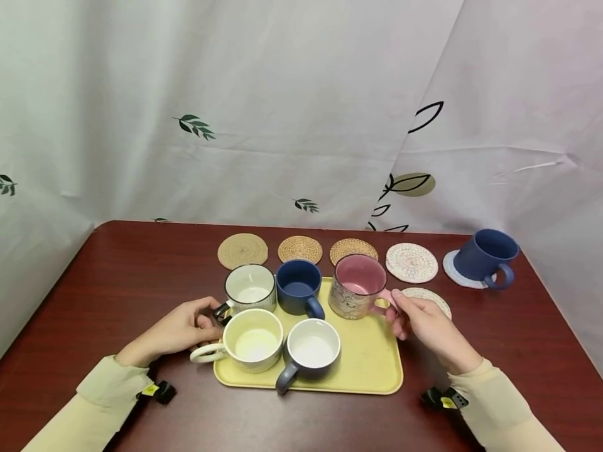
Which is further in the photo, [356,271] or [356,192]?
[356,192]

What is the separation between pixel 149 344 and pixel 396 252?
0.508 meters

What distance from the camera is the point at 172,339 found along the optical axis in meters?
0.439

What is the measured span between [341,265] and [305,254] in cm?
16.6

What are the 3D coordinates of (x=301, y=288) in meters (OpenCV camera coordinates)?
(-0.001, 0.136, 0.568)

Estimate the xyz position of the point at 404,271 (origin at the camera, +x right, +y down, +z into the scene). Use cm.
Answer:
(21.6, 10.7, 61.2)

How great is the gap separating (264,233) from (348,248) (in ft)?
0.667

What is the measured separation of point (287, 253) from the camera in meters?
0.640

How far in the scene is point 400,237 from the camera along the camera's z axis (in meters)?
0.693

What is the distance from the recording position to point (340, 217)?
669 mm

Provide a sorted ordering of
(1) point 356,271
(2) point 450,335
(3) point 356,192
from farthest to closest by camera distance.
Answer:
1. (3) point 356,192
2. (1) point 356,271
3. (2) point 450,335

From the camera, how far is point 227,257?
0.619 metres

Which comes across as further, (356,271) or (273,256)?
(273,256)

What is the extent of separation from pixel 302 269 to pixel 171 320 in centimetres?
25.1

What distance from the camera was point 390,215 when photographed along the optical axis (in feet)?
2.164

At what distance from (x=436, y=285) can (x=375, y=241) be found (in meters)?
0.162

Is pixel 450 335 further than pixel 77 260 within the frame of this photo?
No

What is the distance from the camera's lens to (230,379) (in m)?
0.458

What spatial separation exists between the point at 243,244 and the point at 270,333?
225 mm

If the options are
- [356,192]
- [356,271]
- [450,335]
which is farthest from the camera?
[356,192]

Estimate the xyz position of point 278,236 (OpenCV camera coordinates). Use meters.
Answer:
(-0.054, 0.027, 0.685)

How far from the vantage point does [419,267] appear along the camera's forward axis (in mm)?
618

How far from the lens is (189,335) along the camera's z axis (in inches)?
17.75
